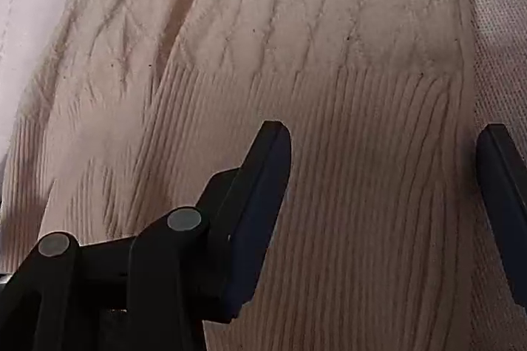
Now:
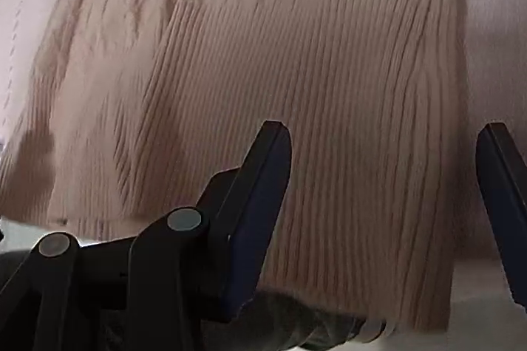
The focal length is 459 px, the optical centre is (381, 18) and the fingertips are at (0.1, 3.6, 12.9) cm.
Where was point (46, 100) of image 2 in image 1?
[30, 145]
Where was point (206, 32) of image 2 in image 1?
[198, 104]
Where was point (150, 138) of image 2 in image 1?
[142, 209]
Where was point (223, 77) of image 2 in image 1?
[218, 154]
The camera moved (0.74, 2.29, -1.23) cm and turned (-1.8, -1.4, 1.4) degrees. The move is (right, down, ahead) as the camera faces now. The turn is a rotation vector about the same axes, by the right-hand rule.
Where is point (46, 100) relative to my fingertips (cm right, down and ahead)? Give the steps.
Match in image 1: (30, 145)
Lens distortion: too large to triangulate
Depth ≈ 23.2 cm
Right of the camera ≈ -21.5 cm
Down from the camera ≈ 5.3 cm
Offset = (right, down, depth) - fingertips = (-21.5, 5.3, 23.2) - (0.1, 3.6, 12.9) = (-21.6, 1.7, 10.3) cm
Would closing now pinch that exact spot? no
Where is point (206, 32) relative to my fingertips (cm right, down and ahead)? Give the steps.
Match in image 1: (198, 104)
Lens distortion: large, but it has little effect on this depth
Without the rotation = (198, 104) rotated by (1.8, 1.4, -1.4) degrees = (214, 93)
Parallax in y = 93 - 32 = 61 px
Pixels from centre = 93 - 18 = 75 px
Depth = (focal length × move down - pixels from centre × move ahead) / parallax = (459 × 2.29 - 75 × (-1.23)) / 61 = (1051.11 - (-92.25)) / 61 = 1143.36 / 61 = 18.7 cm
Right of the camera ≈ -7.5 cm
Down from the camera ≈ 0.6 cm
Offset = (right, down, depth) - fingertips = (-7.5, 0.6, 18.7) - (0.1, 3.6, 12.9) = (-7.6, -3.0, 5.8) cm
Would closing now pinch that exact spot? no
